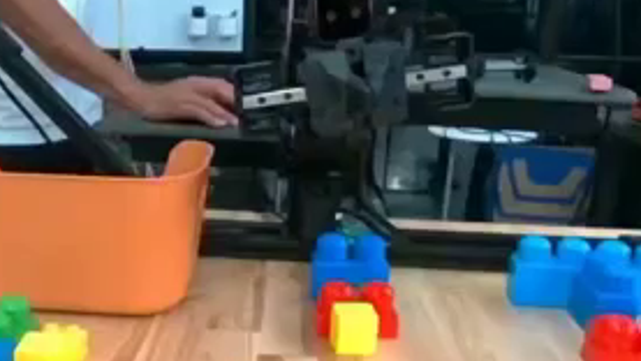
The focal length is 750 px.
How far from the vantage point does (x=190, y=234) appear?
615 millimetres

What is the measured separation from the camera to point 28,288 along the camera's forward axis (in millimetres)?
577

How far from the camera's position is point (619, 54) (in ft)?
13.155

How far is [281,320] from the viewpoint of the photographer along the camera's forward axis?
0.616 metres

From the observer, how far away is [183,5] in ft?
10.575

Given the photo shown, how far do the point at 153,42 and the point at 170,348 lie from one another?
112.77 inches

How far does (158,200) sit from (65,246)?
83 millimetres

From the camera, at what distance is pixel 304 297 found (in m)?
0.668

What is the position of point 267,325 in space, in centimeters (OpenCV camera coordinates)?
(-4.4, 11.8, 60.3)

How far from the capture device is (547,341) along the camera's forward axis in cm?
61.7

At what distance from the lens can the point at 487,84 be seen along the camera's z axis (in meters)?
1.158

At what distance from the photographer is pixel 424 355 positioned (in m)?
0.573

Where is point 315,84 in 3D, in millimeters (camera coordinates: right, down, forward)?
(-6, -69, 570)

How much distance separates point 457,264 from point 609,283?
0.172 metres

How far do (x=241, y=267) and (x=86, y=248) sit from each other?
0.206 meters

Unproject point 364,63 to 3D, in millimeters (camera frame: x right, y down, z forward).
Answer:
(29, -84, 574)

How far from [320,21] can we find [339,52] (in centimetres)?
3.6
